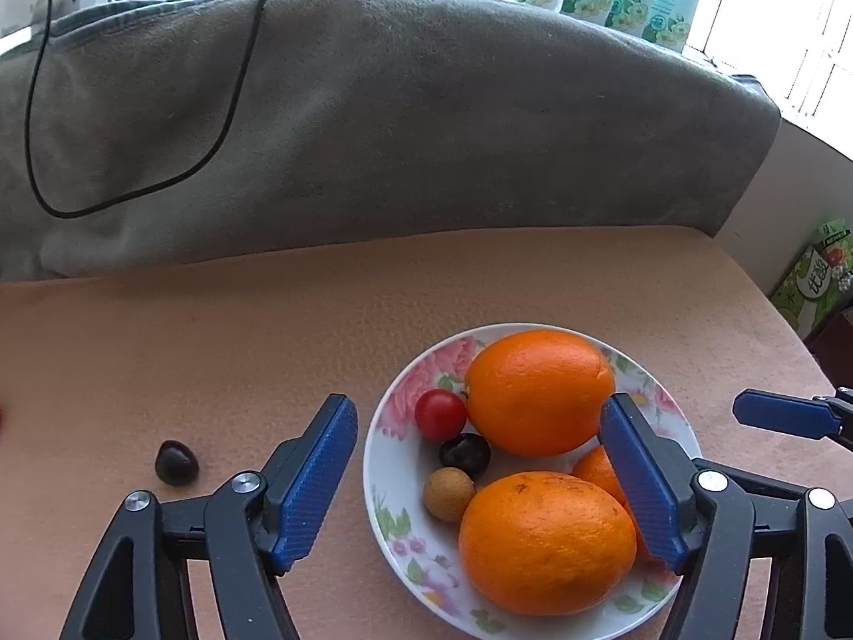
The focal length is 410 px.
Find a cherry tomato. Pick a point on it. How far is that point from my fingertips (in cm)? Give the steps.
Where the fingertips would meet: at (479, 398), depth ~ 13.1 cm
Cherry tomato: at (440, 414), depth ~ 18.5 cm
Ahead = object depth - fingertip depth = 18.5 - 13.1 = 5.4 cm
Right of the fingertips ~ -1.8 cm
Down from the fingertips ~ 2.3 cm
Straight-line distance = sqrt(ahead**2 + right**2 + down**2) = sqrt(5.4**2 + (-1.8)**2 + 2.3**2) = 6.1 cm
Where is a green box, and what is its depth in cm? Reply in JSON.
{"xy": [820, 283], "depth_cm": 56.3}
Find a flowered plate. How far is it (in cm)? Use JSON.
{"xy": [380, 488], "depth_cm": 16.0}
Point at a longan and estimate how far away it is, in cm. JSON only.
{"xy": [449, 493], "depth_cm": 16.1}
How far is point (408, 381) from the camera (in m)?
0.202
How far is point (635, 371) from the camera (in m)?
0.233
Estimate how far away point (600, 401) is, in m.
0.183
